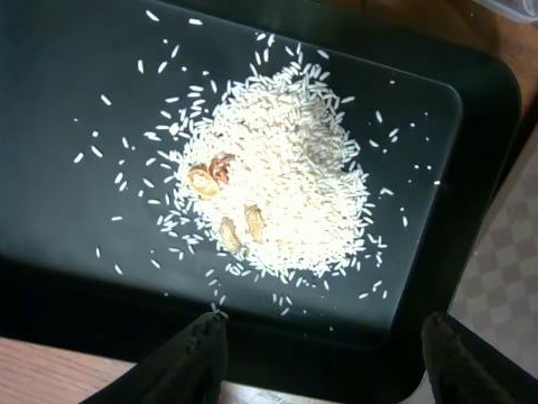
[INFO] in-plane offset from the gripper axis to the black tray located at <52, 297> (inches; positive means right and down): [-6.0, 2.6]
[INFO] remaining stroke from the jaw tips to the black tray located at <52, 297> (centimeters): 8.9
